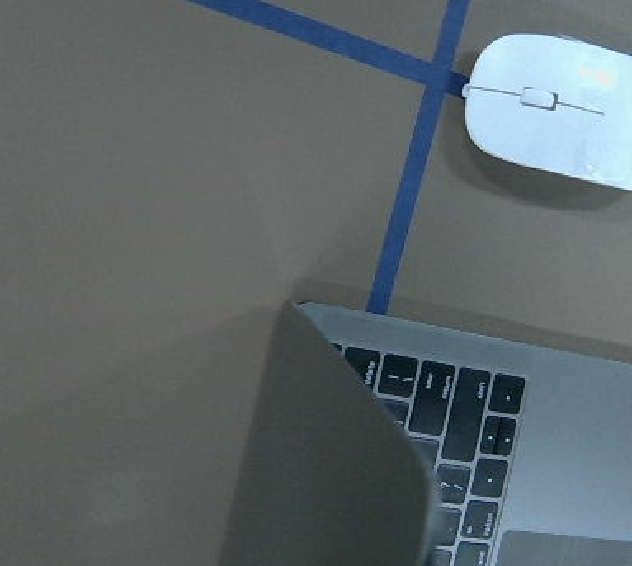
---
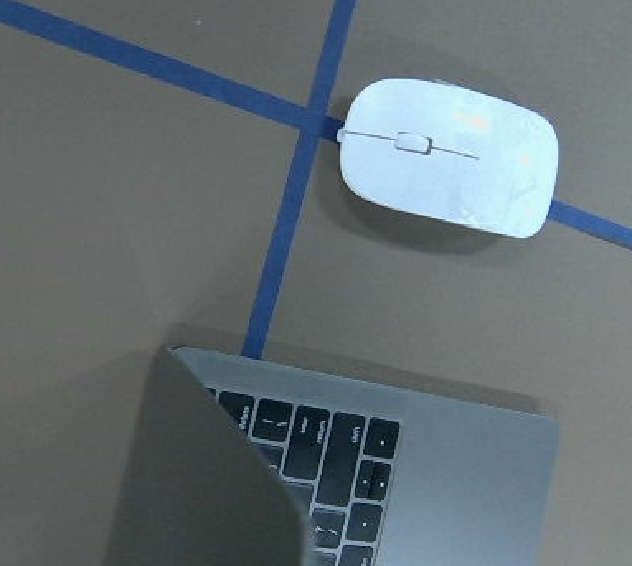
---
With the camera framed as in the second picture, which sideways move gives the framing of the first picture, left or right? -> left
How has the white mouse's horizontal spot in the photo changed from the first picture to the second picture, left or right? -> left
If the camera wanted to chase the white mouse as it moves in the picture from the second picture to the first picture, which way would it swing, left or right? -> right
